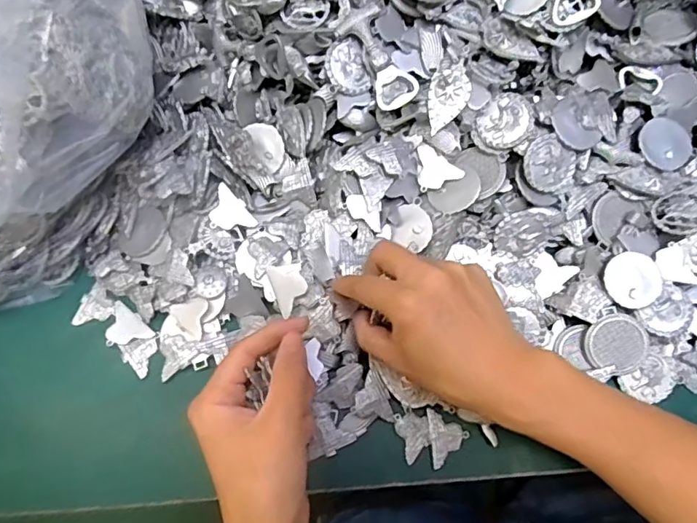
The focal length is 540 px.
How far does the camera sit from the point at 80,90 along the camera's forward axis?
0.309 meters

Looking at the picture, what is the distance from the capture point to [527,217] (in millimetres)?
365

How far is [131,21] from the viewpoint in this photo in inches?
13.22

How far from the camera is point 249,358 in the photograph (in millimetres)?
305

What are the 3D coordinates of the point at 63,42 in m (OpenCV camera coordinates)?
(-0.162, -0.125, 0.310)

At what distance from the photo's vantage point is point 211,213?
371 millimetres

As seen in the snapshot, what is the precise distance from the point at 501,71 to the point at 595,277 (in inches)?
6.03

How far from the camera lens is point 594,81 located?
0.381m

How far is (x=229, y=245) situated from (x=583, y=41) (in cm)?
28.2

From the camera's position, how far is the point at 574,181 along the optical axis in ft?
1.213

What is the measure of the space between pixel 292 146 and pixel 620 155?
0.225 metres

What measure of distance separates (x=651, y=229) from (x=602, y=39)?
0.136 meters

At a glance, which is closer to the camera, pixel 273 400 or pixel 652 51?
pixel 273 400

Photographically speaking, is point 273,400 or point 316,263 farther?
point 316,263

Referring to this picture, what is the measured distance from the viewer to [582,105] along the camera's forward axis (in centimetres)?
36.3

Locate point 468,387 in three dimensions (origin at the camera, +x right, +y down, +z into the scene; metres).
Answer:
(0.065, 0.069, 0.294)

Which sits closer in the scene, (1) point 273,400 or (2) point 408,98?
(1) point 273,400

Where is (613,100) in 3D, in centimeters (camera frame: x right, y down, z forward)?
(17.9, -10.9, 36.6)

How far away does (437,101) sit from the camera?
1.200 feet

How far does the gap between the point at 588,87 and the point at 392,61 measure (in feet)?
0.461

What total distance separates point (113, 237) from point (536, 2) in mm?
330
